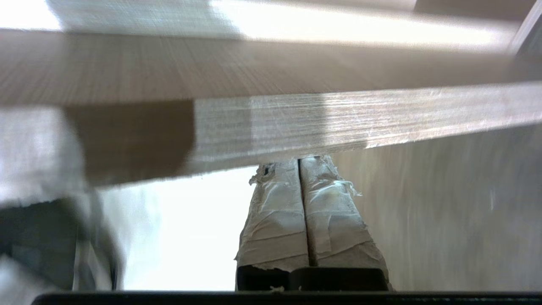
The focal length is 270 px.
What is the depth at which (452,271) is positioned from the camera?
42.9cm

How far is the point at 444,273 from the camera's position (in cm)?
44.2

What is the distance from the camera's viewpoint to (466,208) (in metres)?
0.396

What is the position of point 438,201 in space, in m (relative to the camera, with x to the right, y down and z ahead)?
(0.268, 0.078, 0.440)

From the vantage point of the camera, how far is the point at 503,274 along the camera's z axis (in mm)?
360

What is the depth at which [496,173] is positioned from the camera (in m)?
0.355

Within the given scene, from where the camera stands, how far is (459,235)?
0.410 meters

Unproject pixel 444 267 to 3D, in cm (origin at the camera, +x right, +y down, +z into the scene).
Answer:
(27.9, 18.5, 44.0)

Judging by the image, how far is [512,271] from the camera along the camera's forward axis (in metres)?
0.351

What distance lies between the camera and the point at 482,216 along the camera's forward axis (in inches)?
14.85

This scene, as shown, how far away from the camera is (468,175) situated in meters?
0.390

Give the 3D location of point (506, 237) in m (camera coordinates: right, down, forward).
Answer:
(0.304, 0.109, 0.353)
